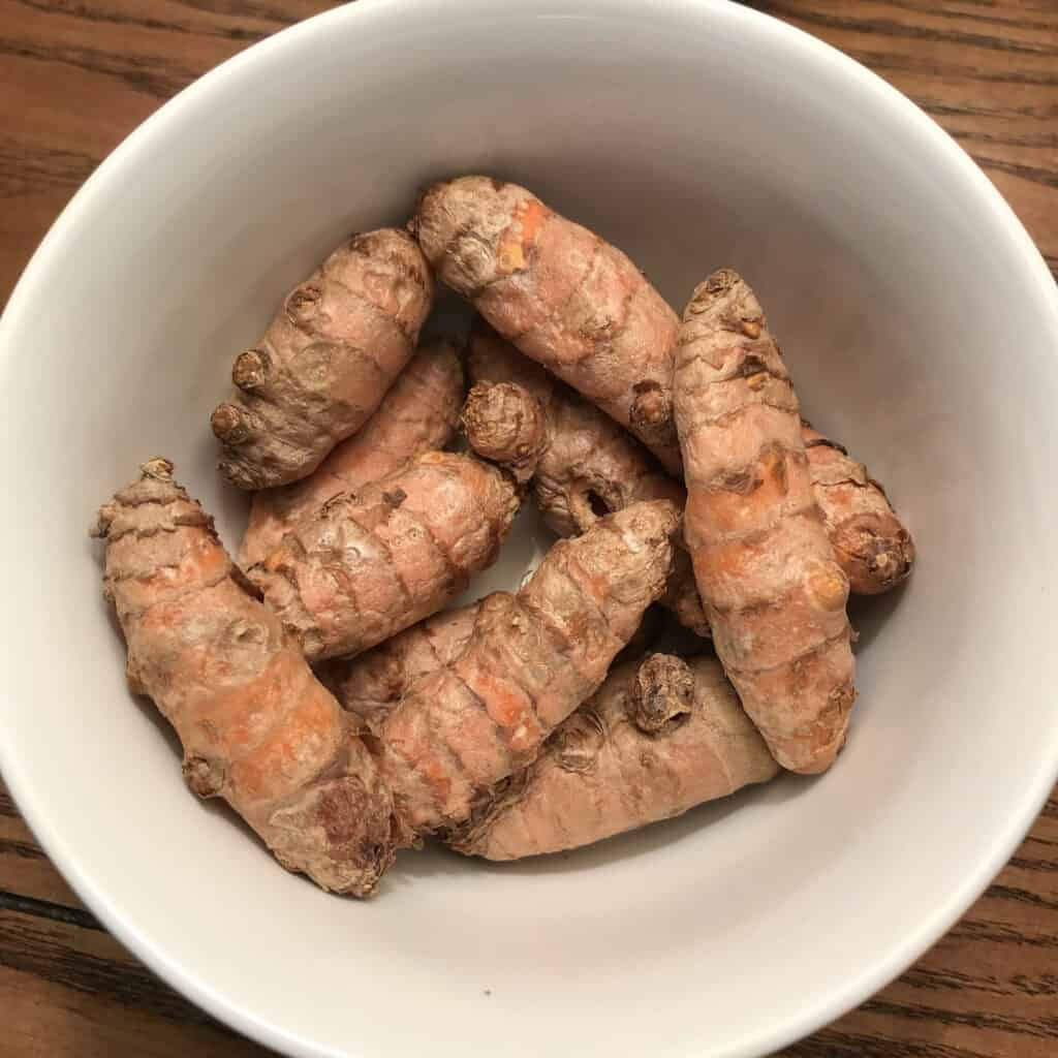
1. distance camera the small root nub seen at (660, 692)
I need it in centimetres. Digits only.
24.2
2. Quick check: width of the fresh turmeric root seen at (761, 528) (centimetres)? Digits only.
1.9
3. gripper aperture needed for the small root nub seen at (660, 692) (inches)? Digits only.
0.4
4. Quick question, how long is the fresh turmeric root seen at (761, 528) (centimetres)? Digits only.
7.2
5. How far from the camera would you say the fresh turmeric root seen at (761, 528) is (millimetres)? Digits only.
229
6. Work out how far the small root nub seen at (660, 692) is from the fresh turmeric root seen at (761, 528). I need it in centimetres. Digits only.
3.0
